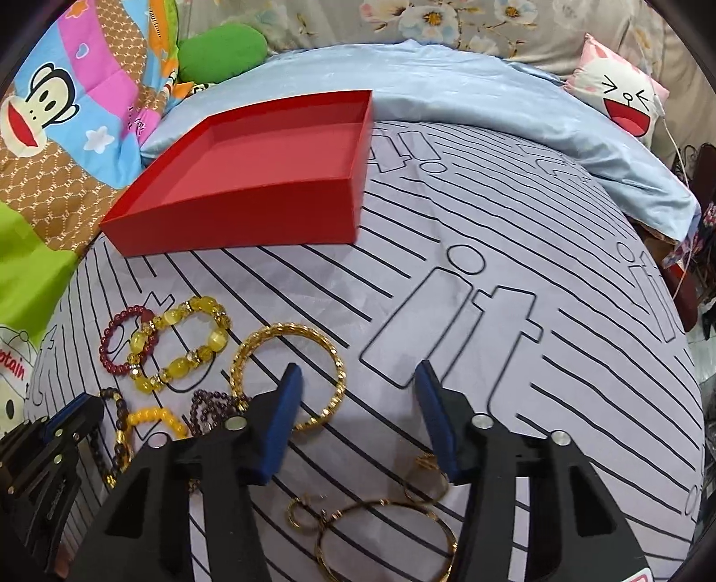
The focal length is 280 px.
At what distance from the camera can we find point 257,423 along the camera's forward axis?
7.7 centimetres

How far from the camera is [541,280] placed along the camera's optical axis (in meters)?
0.152

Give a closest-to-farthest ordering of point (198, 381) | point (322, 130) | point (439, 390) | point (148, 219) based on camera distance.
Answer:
point (439, 390)
point (198, 381)
point (148, 219)
point (322, 130)

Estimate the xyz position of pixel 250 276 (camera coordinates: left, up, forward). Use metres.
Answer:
(0.070, 0.016, 0.169)

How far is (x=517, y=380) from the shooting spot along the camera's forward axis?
0.120 m

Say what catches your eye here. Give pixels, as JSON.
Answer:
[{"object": "gold bangle", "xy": [335, 358]}, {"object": "purple beaded strand", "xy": [210, 402]}, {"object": "thin gold hoop", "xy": [429, 514]}]

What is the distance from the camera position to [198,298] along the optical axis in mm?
156

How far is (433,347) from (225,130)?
1.287 feet

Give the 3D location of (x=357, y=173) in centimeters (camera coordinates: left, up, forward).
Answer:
(0.1, 8.1, 16.3)

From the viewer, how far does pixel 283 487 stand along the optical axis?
0.101 m

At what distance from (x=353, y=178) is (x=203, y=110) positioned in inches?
17.17

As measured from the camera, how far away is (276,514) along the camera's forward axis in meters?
0.094

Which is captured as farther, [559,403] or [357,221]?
[357,221]

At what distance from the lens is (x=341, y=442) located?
0.369 ft

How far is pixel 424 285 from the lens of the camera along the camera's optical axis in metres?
0.156

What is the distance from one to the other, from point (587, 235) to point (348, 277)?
0.206 metres

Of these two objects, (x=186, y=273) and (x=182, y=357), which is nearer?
(x=182, y=357)

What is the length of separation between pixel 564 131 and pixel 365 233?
0.371 metres
